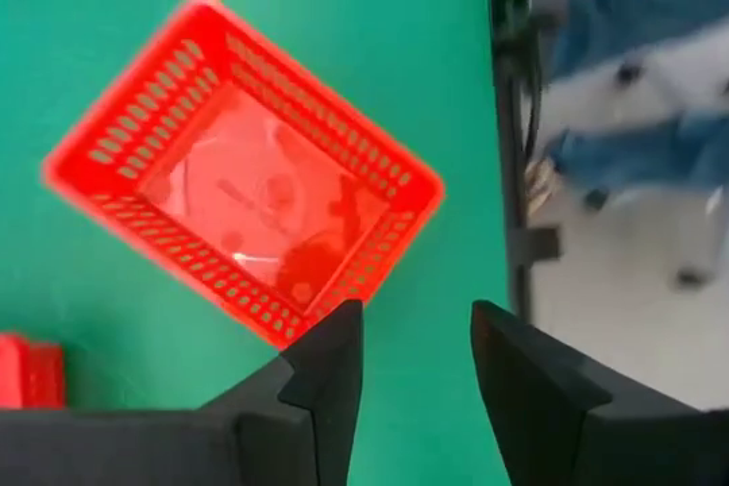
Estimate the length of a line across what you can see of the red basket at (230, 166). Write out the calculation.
True span: about 16.2 cm
Opposite edges: (117, 81), (382, 281)
Span in the image = sqrt((382 - 117)^2 + (281 - 81)^2) = 332 px
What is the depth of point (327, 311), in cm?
26.5
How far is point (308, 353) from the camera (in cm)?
7.6
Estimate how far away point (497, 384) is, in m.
0.088
